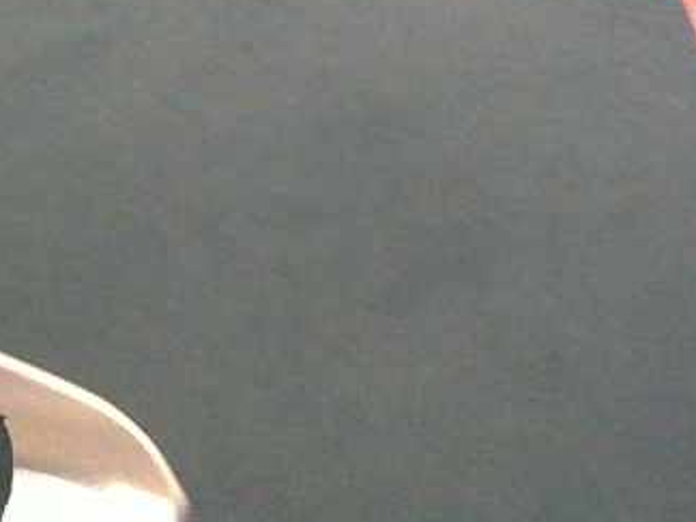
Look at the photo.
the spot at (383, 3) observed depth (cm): 77
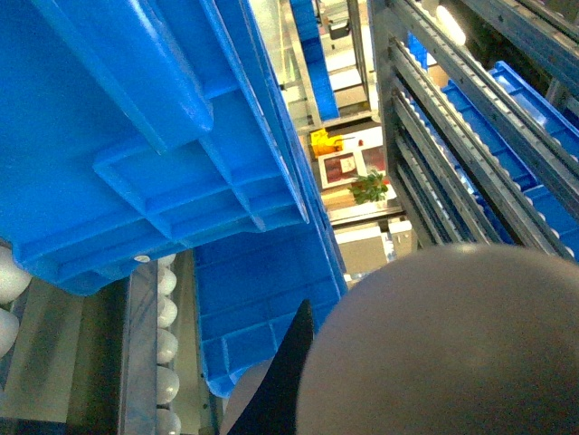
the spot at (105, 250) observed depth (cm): 22
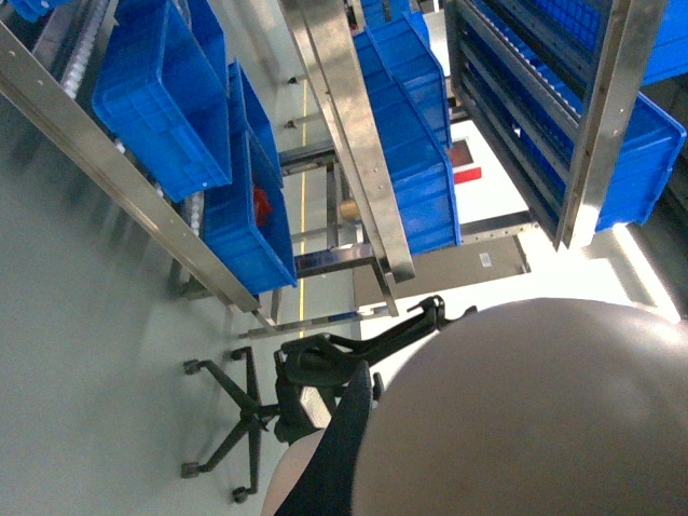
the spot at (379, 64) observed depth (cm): 158
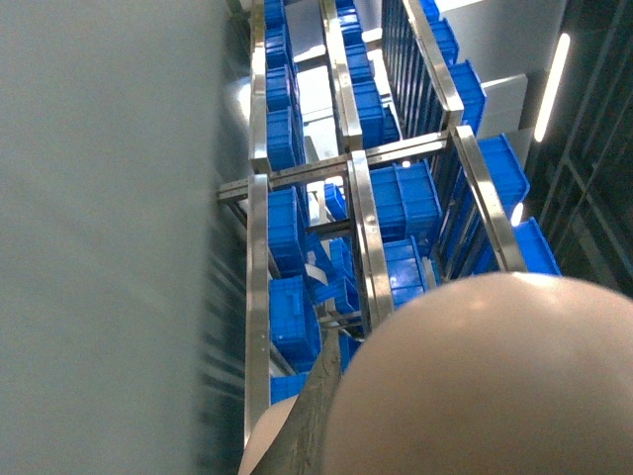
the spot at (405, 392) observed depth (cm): 7
